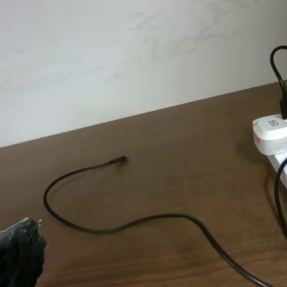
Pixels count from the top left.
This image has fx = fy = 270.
Q: What's the horizontal offset of the white adapter seen at <279, 131> from the tool tip in this view? Report lengths in mm.
A: 133 mm right.
Q: I'd like the distance from the camera to the white adapter seen at <279, 131>. Report lengths in mm.
A: 341 mm.
